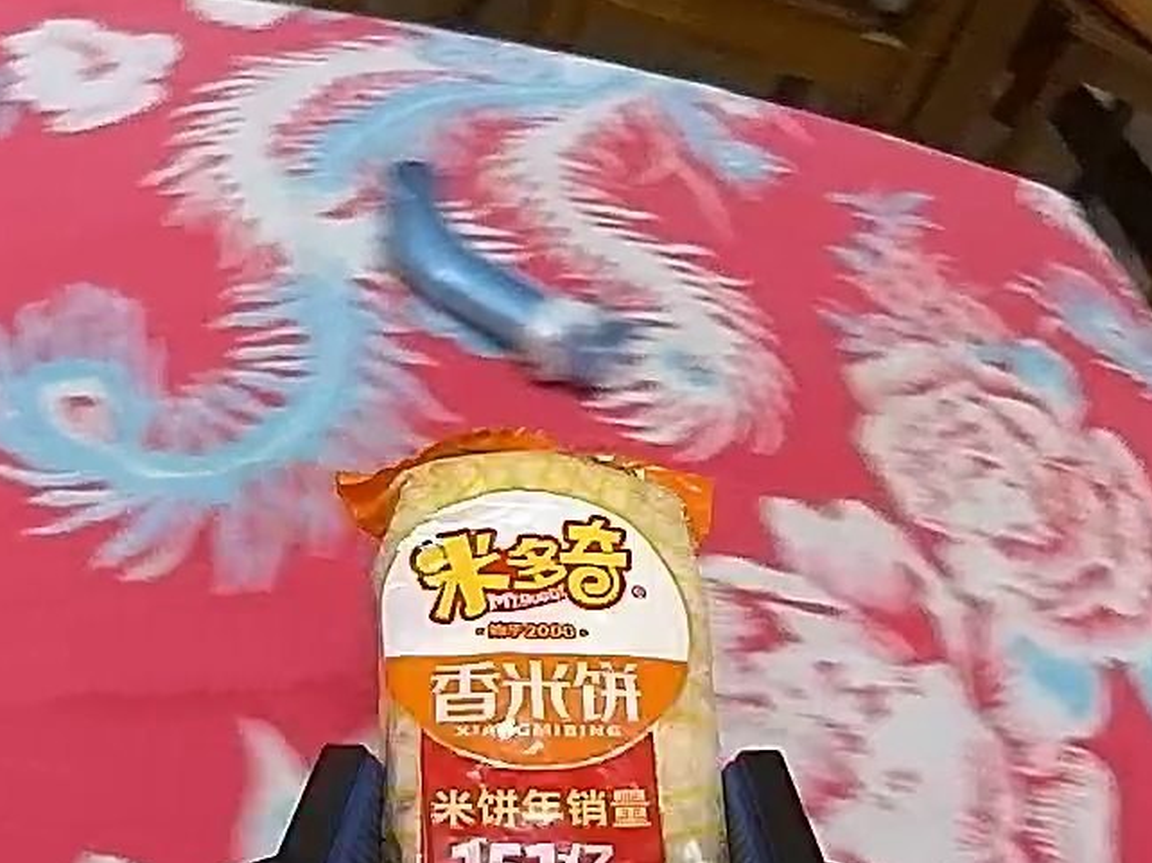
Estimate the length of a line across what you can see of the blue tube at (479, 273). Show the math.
Physical span ≈ 7.1 cm
Edges: (388, 204), (616, 378)
Apparent span = √((616 - 388)² + (378 - 204)²) = 287 px
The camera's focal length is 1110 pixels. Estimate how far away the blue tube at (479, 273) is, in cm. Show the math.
Distance from the camera = focal length · physical span / apparent span = 1110 · 7.1 / 287 = 27.5 cm
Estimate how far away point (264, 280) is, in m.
0.265
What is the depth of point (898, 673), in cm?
23.5
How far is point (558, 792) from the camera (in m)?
0.112
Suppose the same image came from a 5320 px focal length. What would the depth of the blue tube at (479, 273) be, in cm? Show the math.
Distance from the camera = focal length · physical span / apparent span = 5320 · 7.1 / 287 = 131.6 cm
